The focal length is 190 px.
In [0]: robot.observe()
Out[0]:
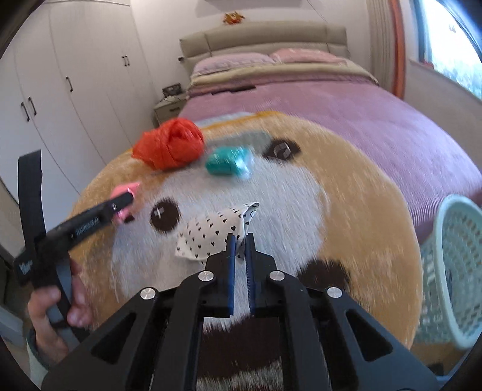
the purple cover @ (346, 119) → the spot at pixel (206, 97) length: 957 mm
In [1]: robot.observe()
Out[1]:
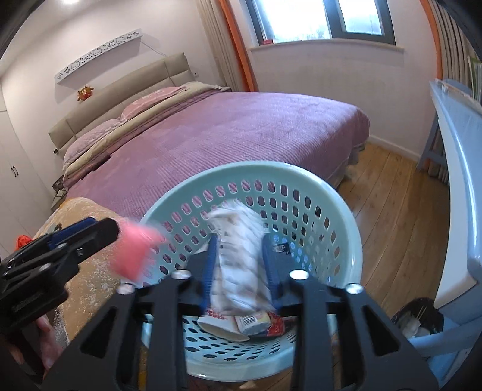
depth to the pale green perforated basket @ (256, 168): 257 mm
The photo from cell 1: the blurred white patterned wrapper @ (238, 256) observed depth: 105 mm
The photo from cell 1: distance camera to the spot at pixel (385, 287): 565 mm
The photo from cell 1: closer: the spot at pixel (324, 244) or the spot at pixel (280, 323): The spot at pixel (324, 244)
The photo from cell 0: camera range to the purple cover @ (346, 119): 687 mm
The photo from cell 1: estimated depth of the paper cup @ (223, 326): 232 mm
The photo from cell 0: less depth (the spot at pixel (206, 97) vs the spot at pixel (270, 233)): The spot at pixel (270, 233)
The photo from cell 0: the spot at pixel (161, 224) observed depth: 210 mm
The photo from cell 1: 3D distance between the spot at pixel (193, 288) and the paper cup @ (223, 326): 228 mm
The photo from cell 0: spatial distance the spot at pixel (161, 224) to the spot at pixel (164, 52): 2316 mm
